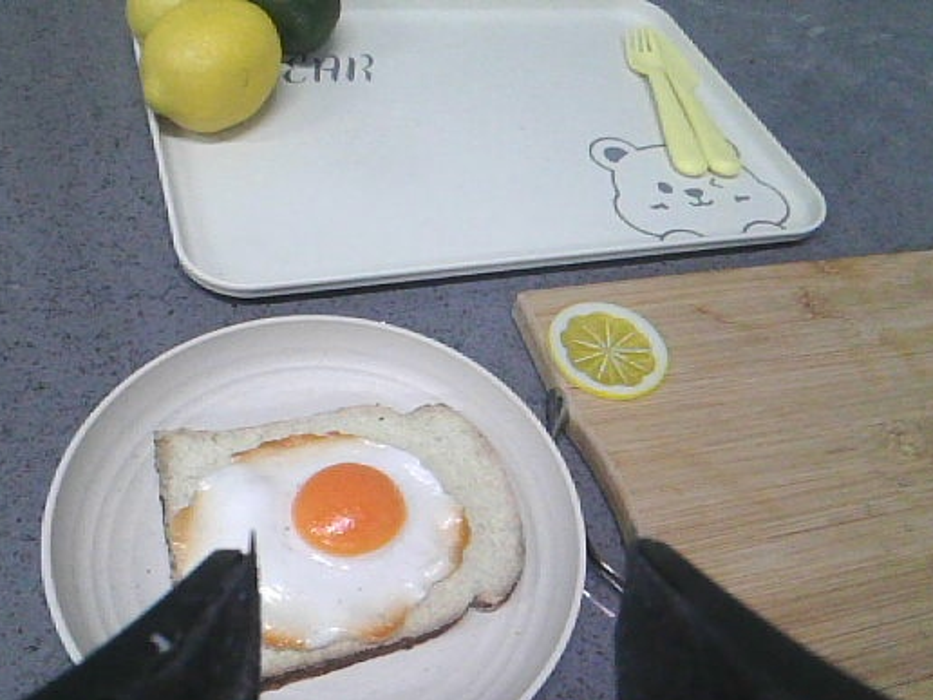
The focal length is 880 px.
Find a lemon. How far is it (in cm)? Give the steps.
Pixel: (608, 351)
Opposite edges: (549, 327), (664, 372)
Size in the image = √((664 − 549)² + (372 − 327)²) = 123 px
Physical size ≈ 5.8 cm
Distance from the camera = focal length × physical size / size in the image = 880 × 5.8 / 123 = 41.5 cm
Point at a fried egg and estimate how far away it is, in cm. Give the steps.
Pixel: (355, 525)
Opposite edges: (231, 462), (411, 606)
Size in the image = √((411 − 231)² + (606 − 462)²) = 231 px
Physical size ≈ 8.7 cm
Distance from the camera = focal length × physical size / size in the image = 880 × 8.7 / 231 = 33.1 cm
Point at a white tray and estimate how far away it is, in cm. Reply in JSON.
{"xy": [452, 140], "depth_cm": 53.7}
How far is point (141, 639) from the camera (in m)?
0.088
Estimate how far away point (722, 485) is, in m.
0.385
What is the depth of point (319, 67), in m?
0.560
